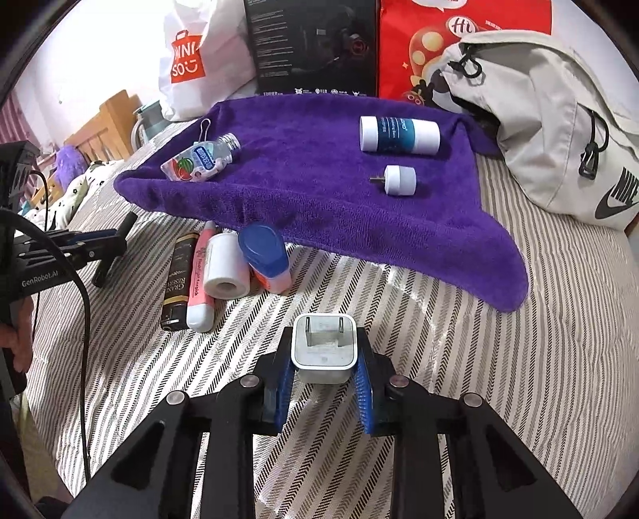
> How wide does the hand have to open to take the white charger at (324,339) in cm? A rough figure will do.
3
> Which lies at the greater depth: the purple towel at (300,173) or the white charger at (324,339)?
purple towel
